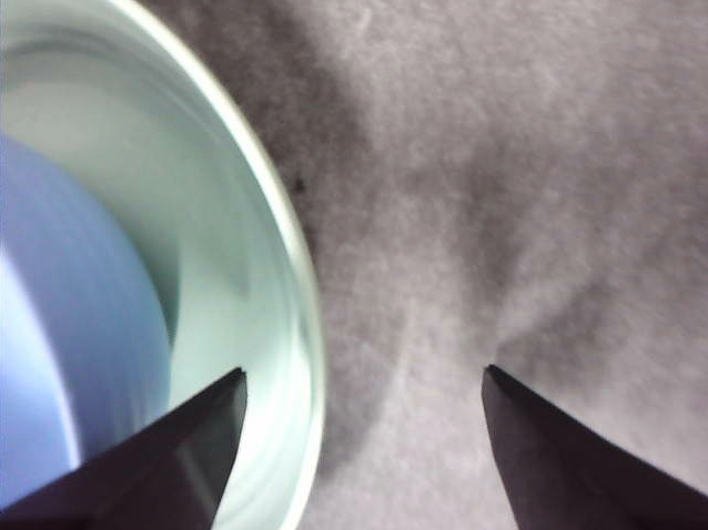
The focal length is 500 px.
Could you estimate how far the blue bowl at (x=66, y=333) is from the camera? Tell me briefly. The range from the camera to the blue bowl at (x=66, y=333) is 92 mm.
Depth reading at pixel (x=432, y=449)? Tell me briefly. The estimated depth of pixel (x=432, y=449) from the camera is 139 mm.
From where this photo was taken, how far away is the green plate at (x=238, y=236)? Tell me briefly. The green plate at (x=238, y=236) lies at roughly 145 mm from the camera.
